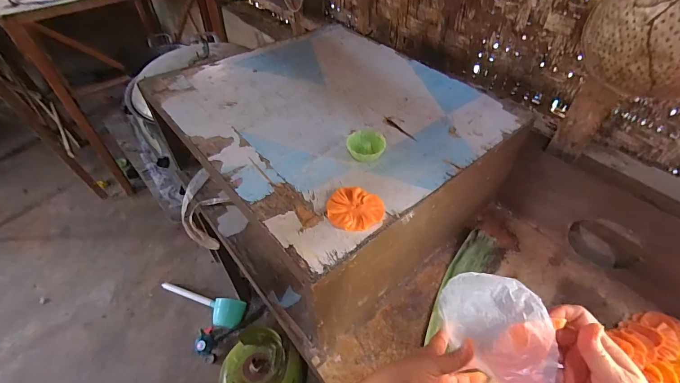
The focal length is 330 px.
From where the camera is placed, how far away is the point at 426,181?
49.7 cm

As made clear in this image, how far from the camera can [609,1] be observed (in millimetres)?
461

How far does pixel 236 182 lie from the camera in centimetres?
49.8

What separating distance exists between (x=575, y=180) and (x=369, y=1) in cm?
78.6

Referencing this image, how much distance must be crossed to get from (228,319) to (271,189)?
1020 millimetres

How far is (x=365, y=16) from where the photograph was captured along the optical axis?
1.08 m

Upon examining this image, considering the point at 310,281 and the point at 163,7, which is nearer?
the point at 310,281

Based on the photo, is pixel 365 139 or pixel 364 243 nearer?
pixel 364 243

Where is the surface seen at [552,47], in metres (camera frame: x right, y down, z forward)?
(0.464, -0.314, 0.706)

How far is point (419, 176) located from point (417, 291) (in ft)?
0.82

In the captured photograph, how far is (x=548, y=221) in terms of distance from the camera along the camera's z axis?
0.70 metres

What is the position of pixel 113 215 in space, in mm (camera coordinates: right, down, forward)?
(-1154, 125, 1735)

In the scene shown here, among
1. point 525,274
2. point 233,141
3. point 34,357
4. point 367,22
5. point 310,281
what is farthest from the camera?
point 34,357

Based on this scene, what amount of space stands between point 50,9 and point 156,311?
3.942 ft

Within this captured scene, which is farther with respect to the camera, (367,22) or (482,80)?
(367,22)

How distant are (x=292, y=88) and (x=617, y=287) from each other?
75.8 centimetres

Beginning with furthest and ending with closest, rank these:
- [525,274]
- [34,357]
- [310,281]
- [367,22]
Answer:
1. [34,357]
2. [367,22]
3. [525,274]
4. [310,281]

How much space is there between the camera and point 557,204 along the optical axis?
0.67 meters

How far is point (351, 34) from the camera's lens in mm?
853

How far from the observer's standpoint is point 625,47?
1.480 ft

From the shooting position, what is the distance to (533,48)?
734 mm

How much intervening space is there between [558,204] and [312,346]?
558 millimetres

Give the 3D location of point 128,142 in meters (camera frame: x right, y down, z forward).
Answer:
(-0.910, -0.212, 1.458)
